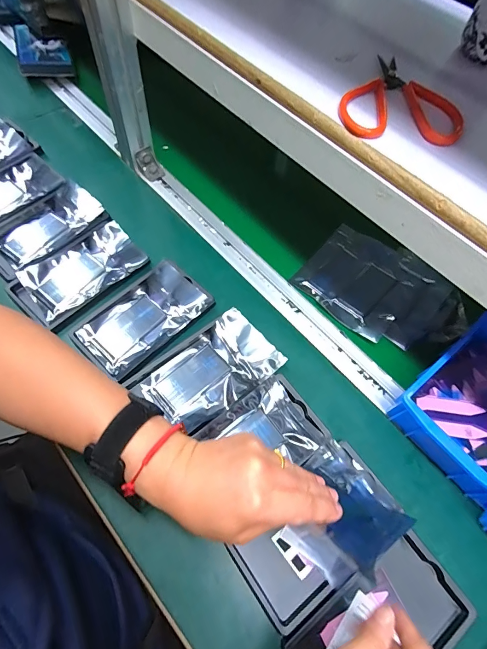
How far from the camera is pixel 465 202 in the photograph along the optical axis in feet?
0.884

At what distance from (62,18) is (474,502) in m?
1.011

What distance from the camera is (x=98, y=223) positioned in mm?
500

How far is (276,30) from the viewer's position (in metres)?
0.550

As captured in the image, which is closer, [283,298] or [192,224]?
[283,298]

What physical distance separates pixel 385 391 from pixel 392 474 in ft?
0.315

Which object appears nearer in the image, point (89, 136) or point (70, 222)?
point (70, 222)

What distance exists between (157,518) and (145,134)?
0.505 meters

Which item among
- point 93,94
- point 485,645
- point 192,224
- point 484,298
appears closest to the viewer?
point 484,298

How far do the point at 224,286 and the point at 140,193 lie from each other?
20.6 cm

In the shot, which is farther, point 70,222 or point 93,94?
point 93,94

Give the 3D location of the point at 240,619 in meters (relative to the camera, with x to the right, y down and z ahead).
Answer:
(-0.003, 0.268, 0.330)

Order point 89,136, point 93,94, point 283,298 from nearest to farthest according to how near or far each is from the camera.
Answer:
point 283,298, point 89,136, point 93,94

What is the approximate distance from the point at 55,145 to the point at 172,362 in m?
0.438

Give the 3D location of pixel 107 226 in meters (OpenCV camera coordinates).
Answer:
(-0.187, -0.135, 0.497)

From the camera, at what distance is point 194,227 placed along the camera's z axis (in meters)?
0.540

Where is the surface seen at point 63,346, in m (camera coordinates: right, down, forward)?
(-0.154, 0.019, 0.312)

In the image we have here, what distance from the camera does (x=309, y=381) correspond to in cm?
43.8

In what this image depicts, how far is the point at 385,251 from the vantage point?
535 millimetres

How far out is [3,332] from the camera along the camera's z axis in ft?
0.964

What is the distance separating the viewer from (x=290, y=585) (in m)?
0.340

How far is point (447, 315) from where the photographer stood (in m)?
0.482

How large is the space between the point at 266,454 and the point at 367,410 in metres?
0.197
